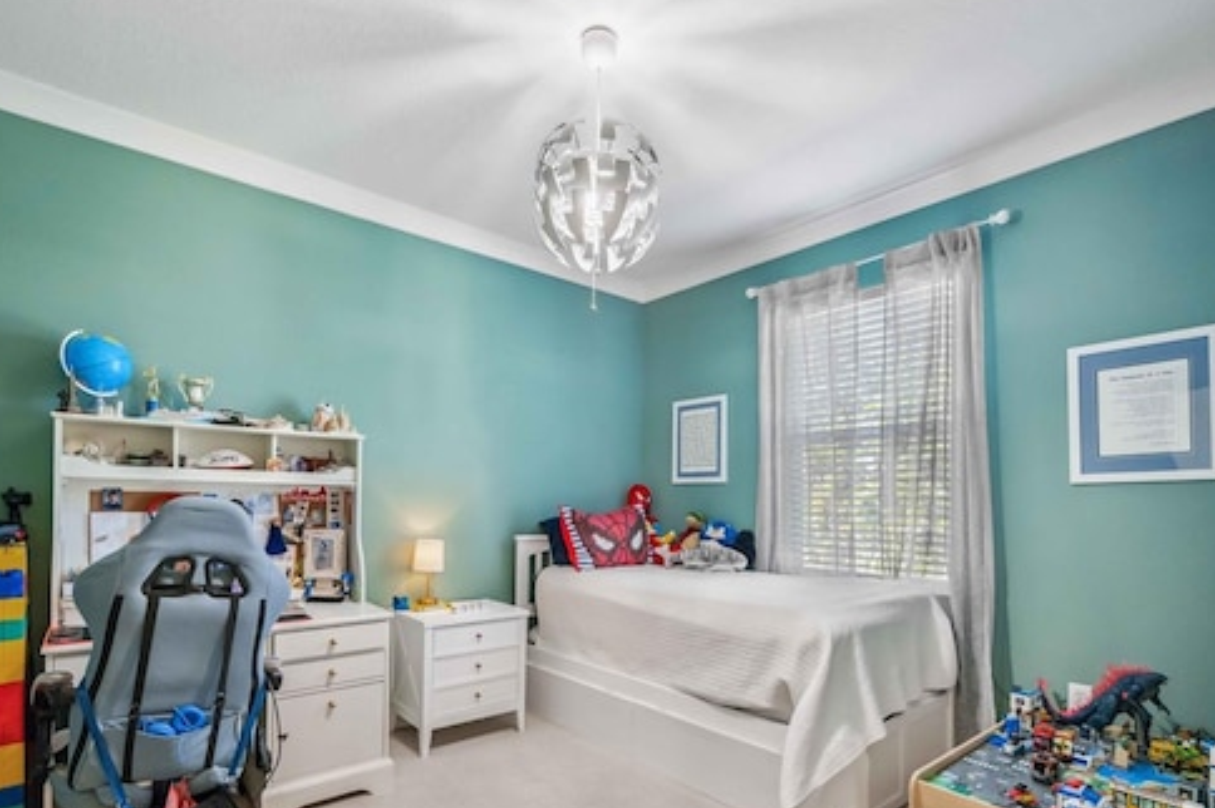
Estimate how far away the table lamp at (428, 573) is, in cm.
322.9
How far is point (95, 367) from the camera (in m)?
2.352
